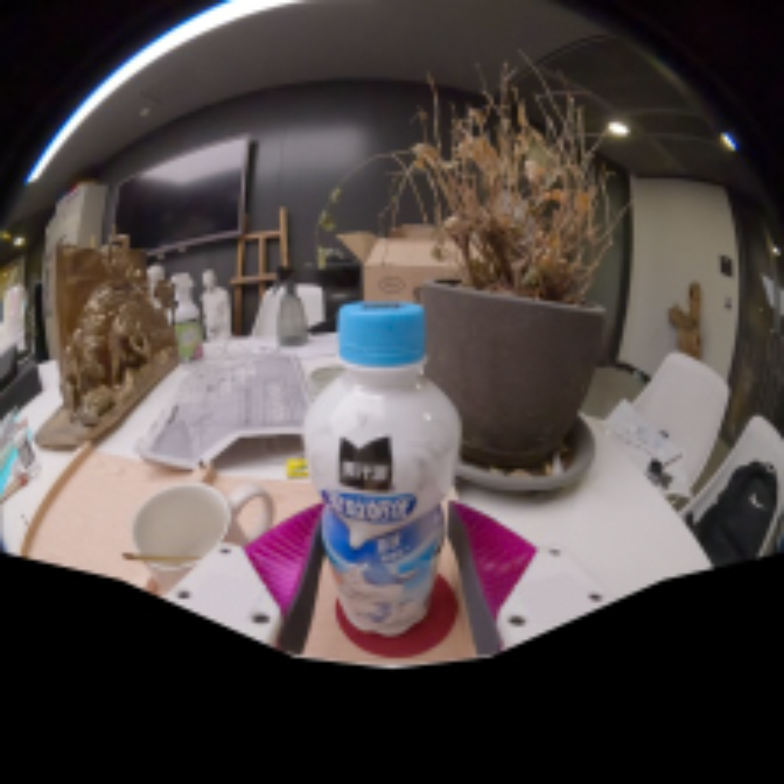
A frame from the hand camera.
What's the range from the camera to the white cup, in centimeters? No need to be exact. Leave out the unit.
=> 18
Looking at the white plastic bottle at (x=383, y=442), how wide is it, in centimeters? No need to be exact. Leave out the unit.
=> 5
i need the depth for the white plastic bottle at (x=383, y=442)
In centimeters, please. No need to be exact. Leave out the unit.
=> 9
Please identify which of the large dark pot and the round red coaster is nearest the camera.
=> round red coaster
